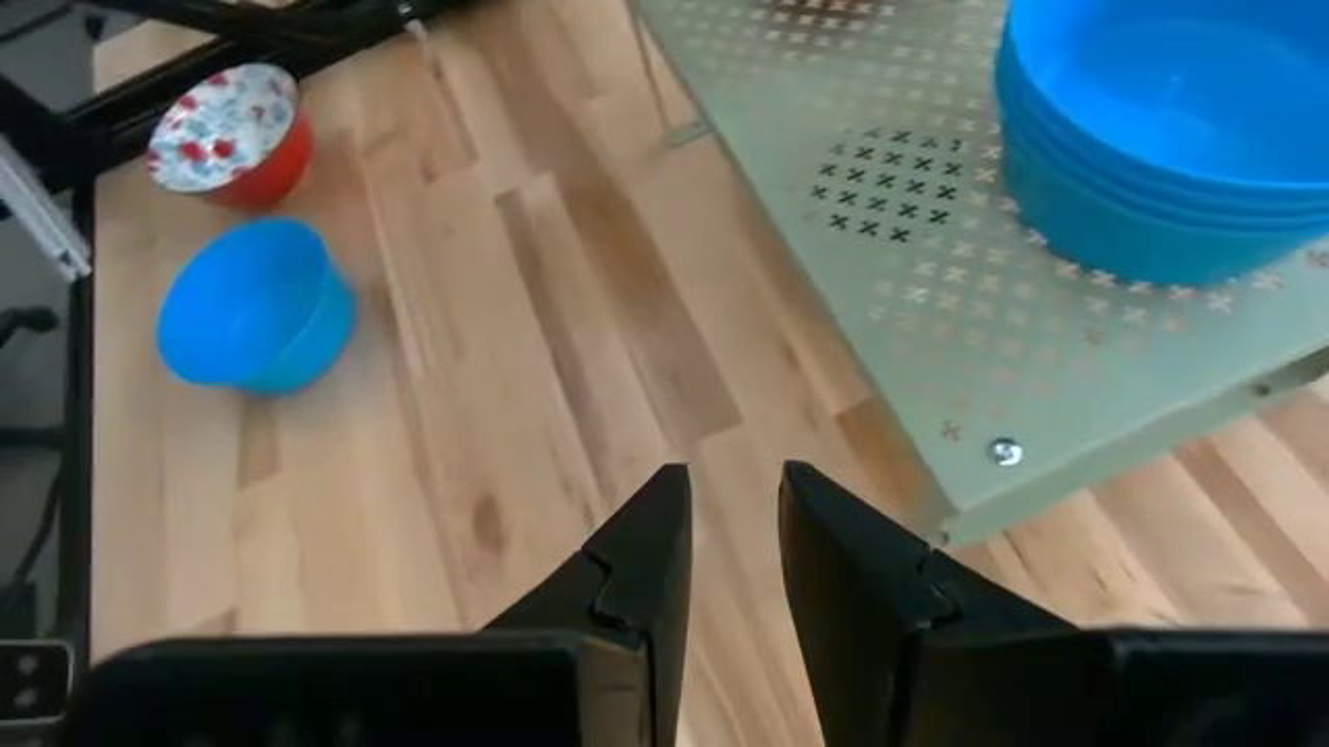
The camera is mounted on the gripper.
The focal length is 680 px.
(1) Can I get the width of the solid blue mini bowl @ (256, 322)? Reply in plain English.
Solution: The solid blue mini bowl @ (256, 322) is roughly 11.6 cm across.
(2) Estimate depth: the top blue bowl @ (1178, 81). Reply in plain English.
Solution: The z-distance from the camera to the top blue bowl @ (1178, 81) is 22.2 cm.
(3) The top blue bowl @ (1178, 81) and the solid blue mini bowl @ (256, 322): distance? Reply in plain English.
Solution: distance from the top blue bowl @ (1178, 81) to the solid blue mini bowl @ (256, 322) is roughly 52.8 cm
